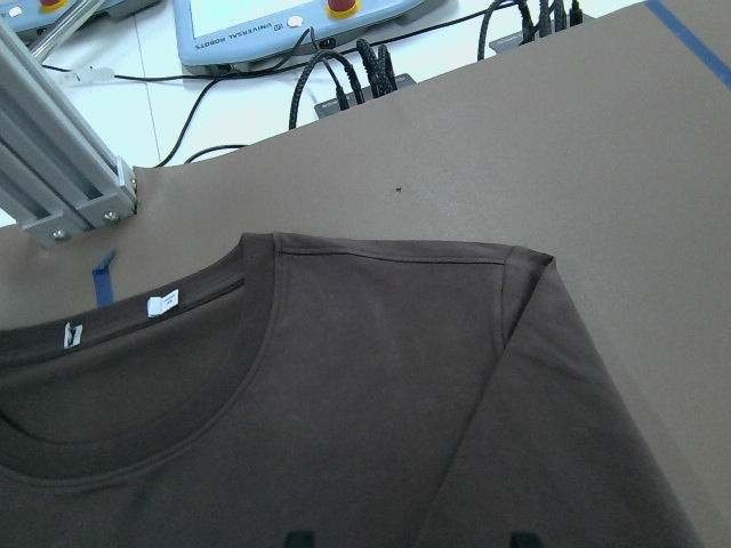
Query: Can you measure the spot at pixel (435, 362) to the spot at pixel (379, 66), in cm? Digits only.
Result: 24.7
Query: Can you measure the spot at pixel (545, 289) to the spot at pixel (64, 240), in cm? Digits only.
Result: 28.9
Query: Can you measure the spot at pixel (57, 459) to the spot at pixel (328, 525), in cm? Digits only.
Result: 14.5
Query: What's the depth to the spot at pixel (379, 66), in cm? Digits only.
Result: 40.4
